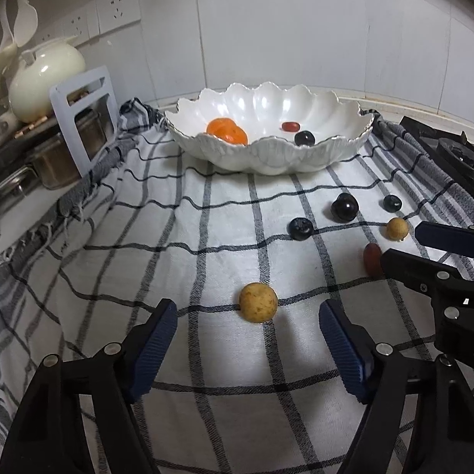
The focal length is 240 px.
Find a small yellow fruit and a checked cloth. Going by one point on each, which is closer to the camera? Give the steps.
Small yellow fruit: at (257, 300), depth ≈ 14.7 cm
Checked cloth: at (242, 399), depth ≈ 12.2 cm
Depths: 12.2 < 14.7
Closer to the camera: checked cloth
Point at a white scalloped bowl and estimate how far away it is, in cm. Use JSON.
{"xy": [260, 109], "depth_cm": 38.3}
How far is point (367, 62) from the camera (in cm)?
34.7
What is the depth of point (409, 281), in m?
0.11
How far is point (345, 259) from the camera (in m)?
0.19
